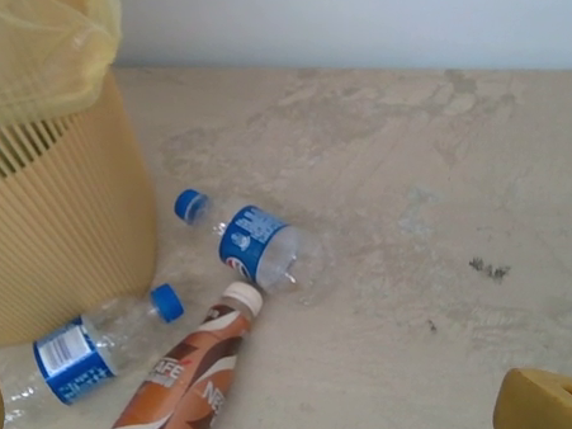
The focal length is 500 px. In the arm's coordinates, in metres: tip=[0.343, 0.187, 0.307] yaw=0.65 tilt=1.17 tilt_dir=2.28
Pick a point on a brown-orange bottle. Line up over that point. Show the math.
Brown-orange bottle: at (182, 399)
Going straight down, the gripper lands: below the image
Offset right in the image ≈ -0.081 m
Offset up in the image ≈ 0.085 m
Image right, in the arm's axes = (cos(yaw), sin(yaw)) = (cos(0.65), sin(0.65)) = (0.796, 0.605)
Image up, in the arm's axes = (-sin(yaw), cos(yaw)) = (-0.605, 0.796)
Move = offset right × image right + offset up × image up = -0.081 × (0.796, 0.605) + 0.085 × (-0.605, 0.796) = (-0.116, 0.019) m
New position = tip + move = (0.343, 0.187) + (-0.116, 0.019) = (0.227, 0.206) m
Distance to move = √((-0.116)² + 0.019²) = 0.118 m
Lined up before moving (within 0.02 m)? 0.118 ≥ 0.02, so no
